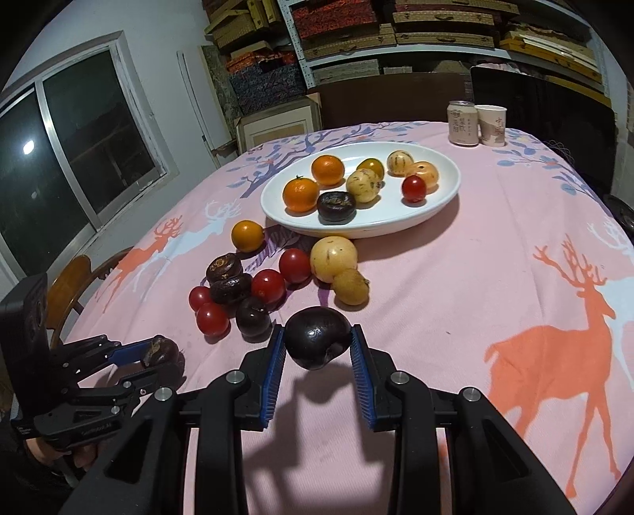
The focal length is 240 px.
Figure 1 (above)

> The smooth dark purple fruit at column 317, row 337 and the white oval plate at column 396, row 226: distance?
About 13.7 centimeters.
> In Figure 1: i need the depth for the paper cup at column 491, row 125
About 32.8 centimeters.
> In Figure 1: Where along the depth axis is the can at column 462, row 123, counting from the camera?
About 35.0 centimeters.
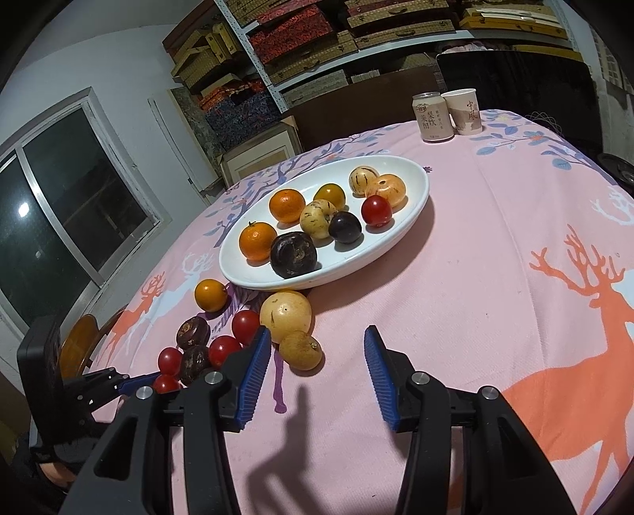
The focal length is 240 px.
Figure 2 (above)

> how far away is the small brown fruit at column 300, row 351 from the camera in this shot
About 15.2 centimeters.
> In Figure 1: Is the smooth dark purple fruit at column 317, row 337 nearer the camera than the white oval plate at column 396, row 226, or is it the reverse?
The smooth dark purple fruit.
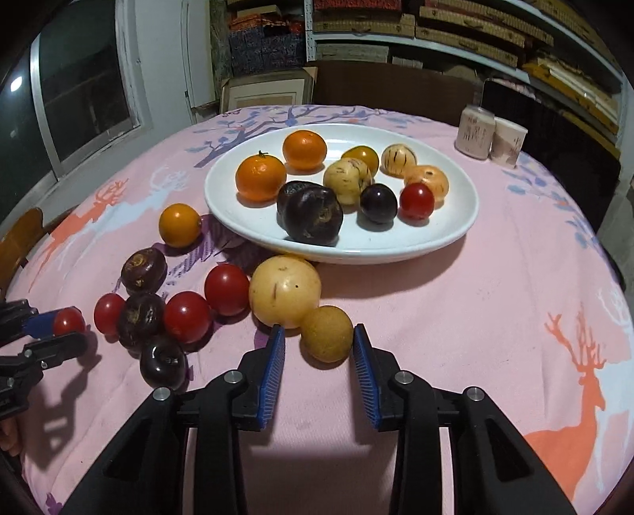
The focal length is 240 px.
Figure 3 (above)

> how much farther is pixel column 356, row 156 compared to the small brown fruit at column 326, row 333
About 9.9 centimeters.
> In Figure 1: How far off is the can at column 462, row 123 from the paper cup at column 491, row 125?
About 6.9 centimeters.
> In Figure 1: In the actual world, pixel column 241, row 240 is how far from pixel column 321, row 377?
About 17.7 centimeters.
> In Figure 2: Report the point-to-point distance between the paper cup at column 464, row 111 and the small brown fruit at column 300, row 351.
About 46.0 centimeters.
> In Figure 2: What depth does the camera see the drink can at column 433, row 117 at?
About 33.2 centimeters.
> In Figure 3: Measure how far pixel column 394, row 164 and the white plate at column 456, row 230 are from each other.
About 12.7 centimeters.
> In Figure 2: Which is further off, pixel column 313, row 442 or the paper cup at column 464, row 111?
The paper cup at column 464, row 111.
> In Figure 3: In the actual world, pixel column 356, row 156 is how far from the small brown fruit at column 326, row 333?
About 17.3 centimeters.
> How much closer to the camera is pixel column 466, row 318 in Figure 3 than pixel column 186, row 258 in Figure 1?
17.4 centimeters.
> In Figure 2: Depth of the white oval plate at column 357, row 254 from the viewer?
About 17.2 centimeters.
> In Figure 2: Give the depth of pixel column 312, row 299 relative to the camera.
About 21.3 centimeters.
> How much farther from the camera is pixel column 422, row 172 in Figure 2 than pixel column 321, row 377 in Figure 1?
7.3 centimeters.
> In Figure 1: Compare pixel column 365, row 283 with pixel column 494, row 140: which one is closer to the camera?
Pixel column 365, row 283.
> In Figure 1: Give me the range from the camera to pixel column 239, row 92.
About 137.5 centimeters.
